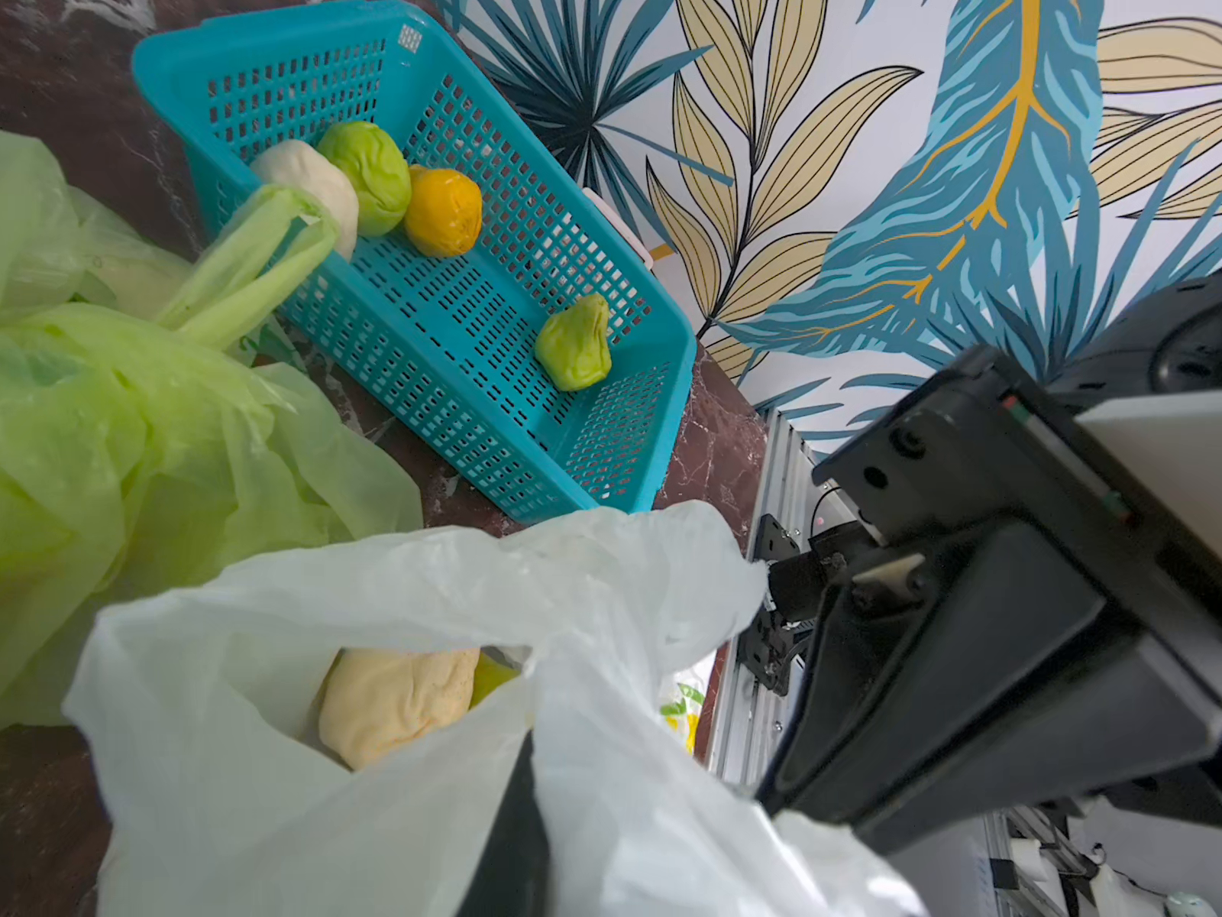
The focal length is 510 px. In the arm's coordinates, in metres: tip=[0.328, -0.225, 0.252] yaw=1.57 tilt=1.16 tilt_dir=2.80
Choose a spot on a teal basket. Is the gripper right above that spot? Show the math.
Teal basket: at (541, 460)
Spot straight below the gripper: (568, 746)
Gap right in the image ≈ 0.076 m, ignoring height (the point only appears left of the landing spot because of the viewpoint)
Gap up in the image ≈ 0.151 m
Image right, in the arm's axes = (cos(yaw), sin(yaw)) = (cos(1.57), sin(1.57)) = (0.001, 1.000)
Image up, in the arm's axes = (-sin(yaw), cos(yaw)) = (-1.000, 0.001)
Move = gap right · image right + gap up · image up = 0.076 · (0.001, 1.000) + 0.151 · (-1.000, 0.001) = (-0.151, 0.076) m
Goal = tip + move = (0.328, -0.225) + (-0.151, 0.076) = (0.177, -0.149) m
Distance to move = √((-0.151)² + 0.076²) = 0.169 m
Lined up (within 0.02 m)? 0.169 ≥ 0.02, so no
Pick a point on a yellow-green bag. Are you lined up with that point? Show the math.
Yellow-green bag: at (68, 460)
Spot straight below the gripper: (568, 746)
Gap right in the image ≈ -0.104 m
Gap up in the image ≈ 0.070 m
Image right, in the arm's axes = (cos(yaw), sin(yaw)) = (cos(1.57), sin(1.57)) = (0.001, 1.000)
Image up, in the arm's axes = (-sin(yaw), cos(yaw)) = (-1.000, 0.001)
Move = gap right · image right + gap up · image up = -0.104 · (0.001, 1.000) + 0.070 · (-1.000, 0.001) = (-0.070, -0.104) m
Goal = tip + move = (0.328, -0.225) + (-0.070, -0.104) = (0.258, -0.329) m
Distance to move = √((-0.070)² + (-0.104)²) = 0.125 m
Lined up (within 0.02 m)? 0.125 ≥ 0.02, so no
